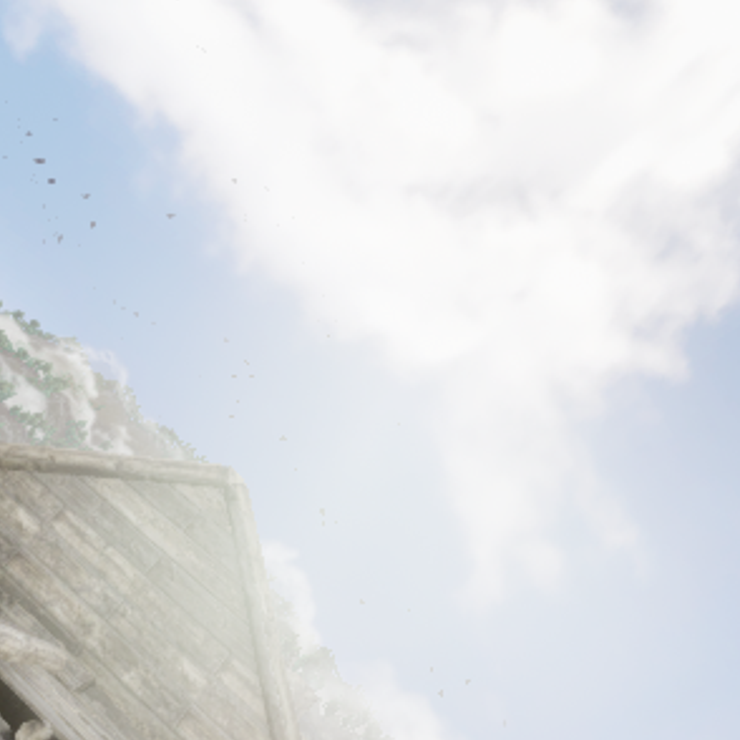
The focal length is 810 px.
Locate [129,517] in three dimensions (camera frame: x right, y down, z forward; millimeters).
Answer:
(-3130, 1957, 10942)

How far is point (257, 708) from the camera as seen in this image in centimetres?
970

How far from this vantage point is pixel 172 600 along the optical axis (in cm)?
1035

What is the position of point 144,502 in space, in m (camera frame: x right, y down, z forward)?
(-2.97, 1.78, 11.08)

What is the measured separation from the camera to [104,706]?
943 cm

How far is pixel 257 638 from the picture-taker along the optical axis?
1013 centimetres

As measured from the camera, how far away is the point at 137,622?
33.3 ft

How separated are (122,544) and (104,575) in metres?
0.43

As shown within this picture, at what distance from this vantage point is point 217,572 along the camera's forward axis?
34.8ft

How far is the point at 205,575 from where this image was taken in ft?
34.7

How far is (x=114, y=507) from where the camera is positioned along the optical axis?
36.1ft

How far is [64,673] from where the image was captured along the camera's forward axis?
30.6ft

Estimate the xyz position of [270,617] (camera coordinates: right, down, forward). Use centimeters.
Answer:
(-121, 314, 1033)
